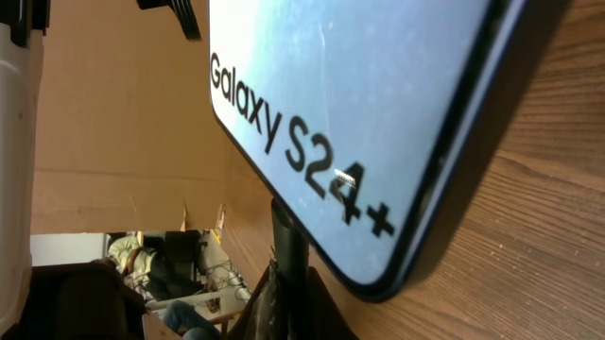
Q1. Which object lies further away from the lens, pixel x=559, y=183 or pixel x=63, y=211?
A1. It would be pixel x=63, y=211.

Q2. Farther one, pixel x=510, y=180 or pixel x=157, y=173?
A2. Pixel x=157, y=173 is further.

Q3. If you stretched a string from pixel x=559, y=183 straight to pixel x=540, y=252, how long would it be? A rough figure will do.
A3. It comes to 0.06 m.

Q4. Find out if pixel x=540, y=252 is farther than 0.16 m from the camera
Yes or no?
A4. Yes.

